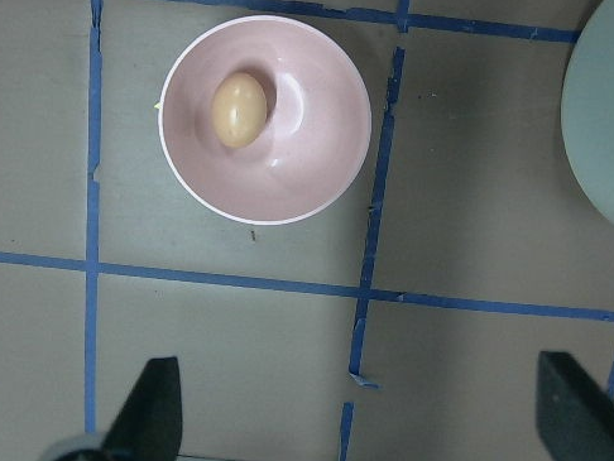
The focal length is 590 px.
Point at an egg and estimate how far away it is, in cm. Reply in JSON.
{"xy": [239, 109], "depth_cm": 44.0}
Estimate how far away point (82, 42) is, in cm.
46.4
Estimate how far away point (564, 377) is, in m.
0.13
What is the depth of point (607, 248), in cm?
50.4
